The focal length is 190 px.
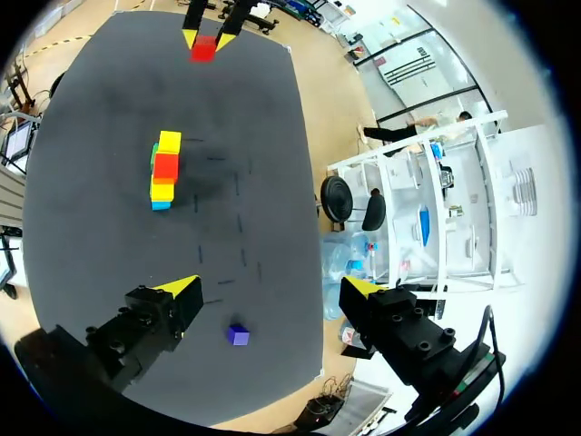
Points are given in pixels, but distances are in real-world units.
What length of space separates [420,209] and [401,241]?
0.903ft

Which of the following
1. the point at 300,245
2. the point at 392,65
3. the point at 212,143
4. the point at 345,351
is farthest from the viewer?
the point at 392,65

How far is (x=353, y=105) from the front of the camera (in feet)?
7.780

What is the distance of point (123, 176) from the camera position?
9.42 inches

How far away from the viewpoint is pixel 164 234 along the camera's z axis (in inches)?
10.89

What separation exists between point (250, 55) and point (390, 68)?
362.5 centimetres

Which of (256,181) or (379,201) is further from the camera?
(379,201)

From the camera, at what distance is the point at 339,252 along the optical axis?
1161 millimetres

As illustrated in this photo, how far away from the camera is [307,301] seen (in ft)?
1.434

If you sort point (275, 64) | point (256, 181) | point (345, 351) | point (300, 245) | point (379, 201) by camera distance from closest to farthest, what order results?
point (256, 181) → point (300, 245) → point (275, 64) → point (379, 201) → point (345, 351)

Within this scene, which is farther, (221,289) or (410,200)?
(410,200)

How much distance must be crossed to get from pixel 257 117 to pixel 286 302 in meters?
0.433

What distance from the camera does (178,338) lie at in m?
0.063

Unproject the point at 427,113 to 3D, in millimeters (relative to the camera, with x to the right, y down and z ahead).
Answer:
(2370, -1565, 2045)

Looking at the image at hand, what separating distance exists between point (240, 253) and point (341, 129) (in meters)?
2.143

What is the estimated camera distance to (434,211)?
1232 millimetres

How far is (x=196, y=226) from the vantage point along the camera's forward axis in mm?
312

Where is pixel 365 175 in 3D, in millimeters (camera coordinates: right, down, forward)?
(721, -295, 1448)

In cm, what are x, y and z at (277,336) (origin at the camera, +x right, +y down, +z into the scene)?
(-0.1, 28.8, 37.5)

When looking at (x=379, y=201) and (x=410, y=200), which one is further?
(x=410, y=200)

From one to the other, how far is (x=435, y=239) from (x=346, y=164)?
1.052 meters

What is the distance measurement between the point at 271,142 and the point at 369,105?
131.40 inches

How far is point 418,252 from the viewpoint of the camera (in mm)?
1355
